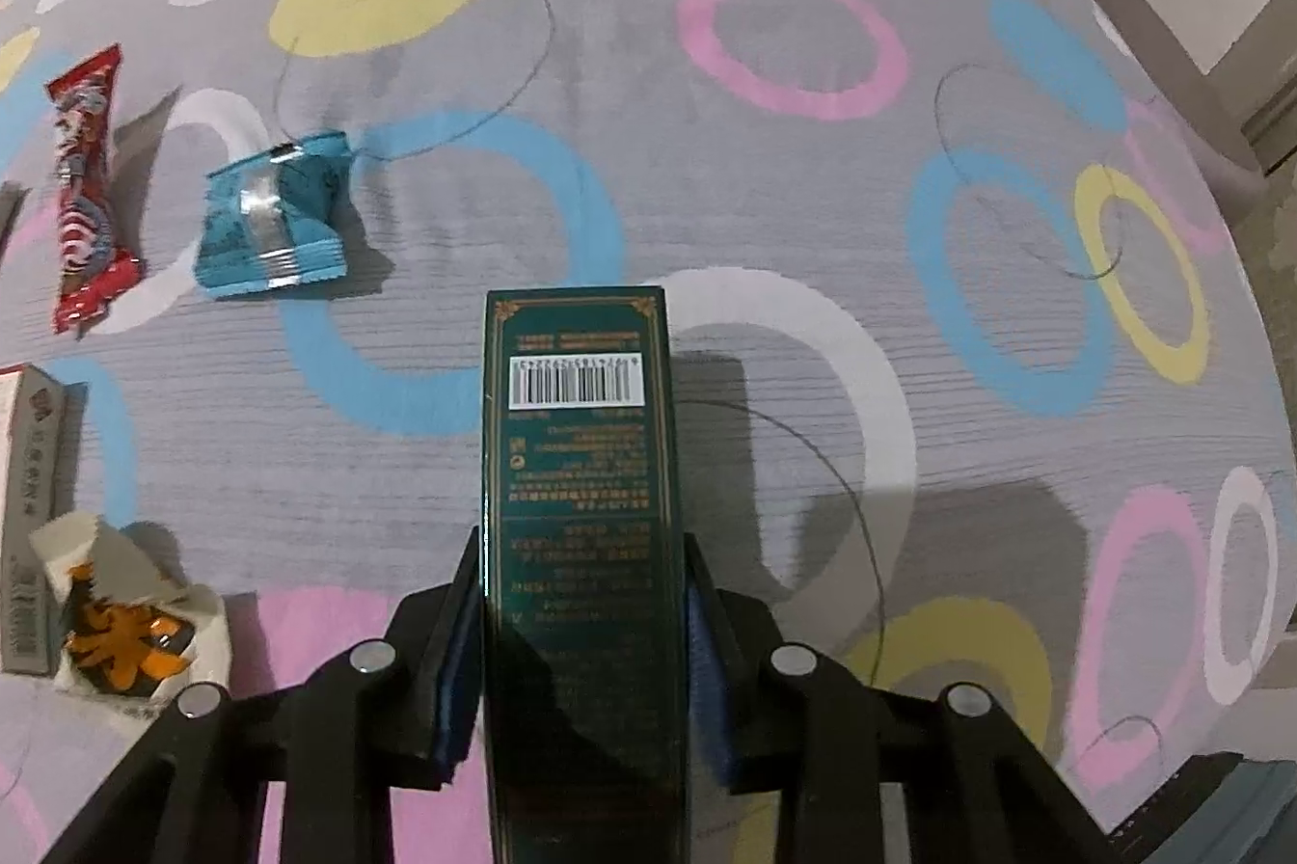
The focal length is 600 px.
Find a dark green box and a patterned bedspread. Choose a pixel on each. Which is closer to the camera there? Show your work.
Dark green box: at (581, 461), depth ≈ 10.4 cm
Patterned bedspread: at (780, 171), depth ≈ 17.5 cm
Depths: 10.4 < 17.5
Closer to the camera: dark green box
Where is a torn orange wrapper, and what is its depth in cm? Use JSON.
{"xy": [124, 625], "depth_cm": 11.5}
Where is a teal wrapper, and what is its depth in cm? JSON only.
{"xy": [274, 215], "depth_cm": 13.9}
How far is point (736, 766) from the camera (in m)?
0.061
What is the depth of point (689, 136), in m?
0.178
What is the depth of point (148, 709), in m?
0.110
